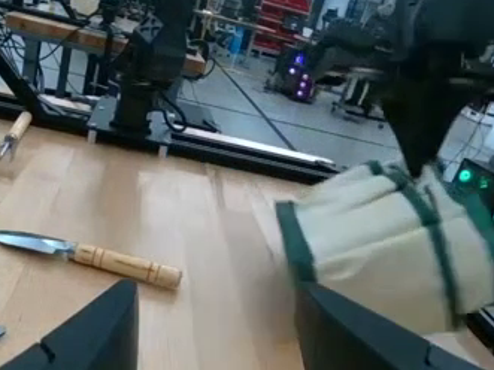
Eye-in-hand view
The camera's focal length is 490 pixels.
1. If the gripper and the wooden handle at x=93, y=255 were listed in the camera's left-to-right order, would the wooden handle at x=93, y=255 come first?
yes
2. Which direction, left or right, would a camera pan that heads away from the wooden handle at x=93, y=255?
right
